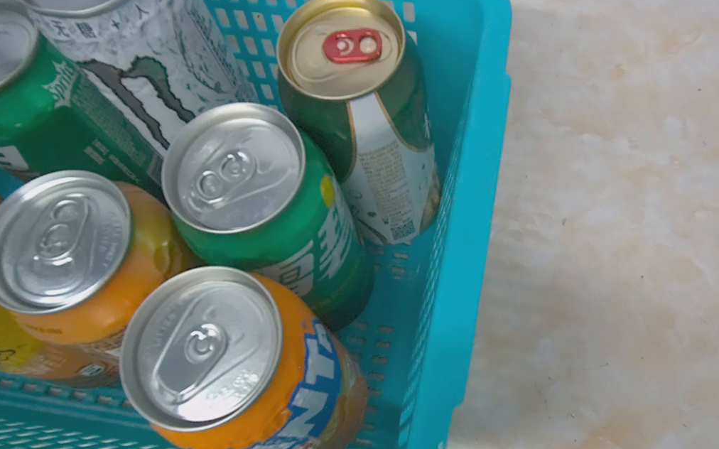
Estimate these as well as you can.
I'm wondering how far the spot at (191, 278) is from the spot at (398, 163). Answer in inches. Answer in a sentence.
A straight line from the spot at (398, 163) to the spot at (191, 278) would be 4.0 in long.

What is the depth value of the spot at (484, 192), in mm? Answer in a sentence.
Along the camera's viewing axis, the spot at (484, 192) is 187 mm out.

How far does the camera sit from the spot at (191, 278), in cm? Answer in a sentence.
The range from the camera to the spot at (191, 278) is 18.4 cm.

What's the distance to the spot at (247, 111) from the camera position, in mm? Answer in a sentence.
Looking through the camera, the spot at (247, 111) is about 207 mm away.

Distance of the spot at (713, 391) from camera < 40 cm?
Yes.

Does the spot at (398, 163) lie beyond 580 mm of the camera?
No.

